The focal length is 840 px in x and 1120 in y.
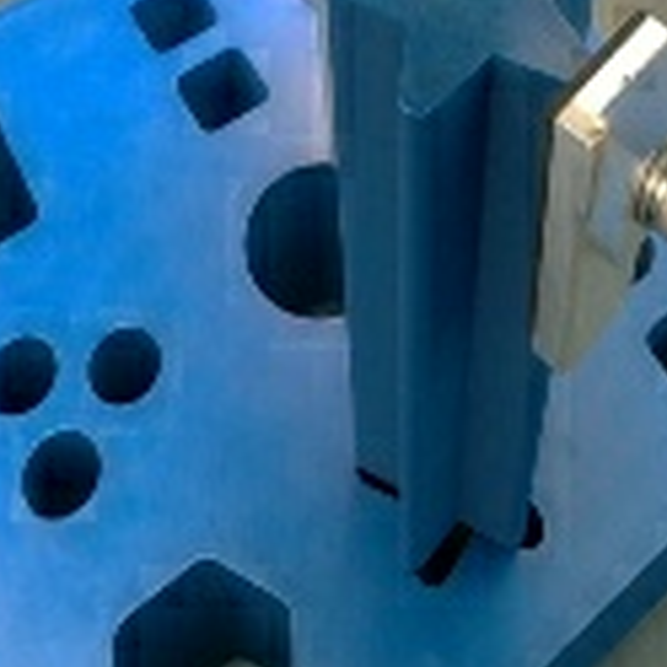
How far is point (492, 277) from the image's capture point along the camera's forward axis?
13.5 cm

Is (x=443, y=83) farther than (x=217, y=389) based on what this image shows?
No

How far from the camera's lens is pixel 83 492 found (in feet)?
0.749

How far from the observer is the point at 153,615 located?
7.89 inches

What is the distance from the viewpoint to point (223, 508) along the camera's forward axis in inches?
8.05

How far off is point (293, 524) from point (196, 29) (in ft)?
0.518

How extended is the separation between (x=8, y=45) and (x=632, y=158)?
23.7 centimetres

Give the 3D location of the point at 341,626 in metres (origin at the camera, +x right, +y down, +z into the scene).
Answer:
(0.002, 0.050, 0.189)

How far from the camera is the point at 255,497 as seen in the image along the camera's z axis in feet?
0.673

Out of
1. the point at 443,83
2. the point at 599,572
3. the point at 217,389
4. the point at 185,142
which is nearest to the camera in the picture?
the point at 443,83

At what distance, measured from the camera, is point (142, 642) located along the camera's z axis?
20.3 centimetres

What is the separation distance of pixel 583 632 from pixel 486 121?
107 mm

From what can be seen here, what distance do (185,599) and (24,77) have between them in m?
0.143

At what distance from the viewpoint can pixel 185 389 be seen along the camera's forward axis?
0.723 ft

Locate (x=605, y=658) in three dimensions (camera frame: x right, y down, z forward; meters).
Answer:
(0.078, 0.070, 0.230)

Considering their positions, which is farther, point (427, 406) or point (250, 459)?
point (250, 459)

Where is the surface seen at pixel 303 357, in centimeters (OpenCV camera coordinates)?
(-0.7, 0.5, 22.3)

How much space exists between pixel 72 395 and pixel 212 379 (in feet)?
0.116

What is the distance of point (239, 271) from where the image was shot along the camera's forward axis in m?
0.237

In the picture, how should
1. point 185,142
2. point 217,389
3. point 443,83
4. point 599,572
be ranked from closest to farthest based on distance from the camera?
point 443,83
point 599,572
point 217,389
point 185,142

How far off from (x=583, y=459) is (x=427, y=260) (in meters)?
0.098

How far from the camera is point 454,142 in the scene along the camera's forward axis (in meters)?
0.117

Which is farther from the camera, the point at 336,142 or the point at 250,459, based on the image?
the point at 250,459
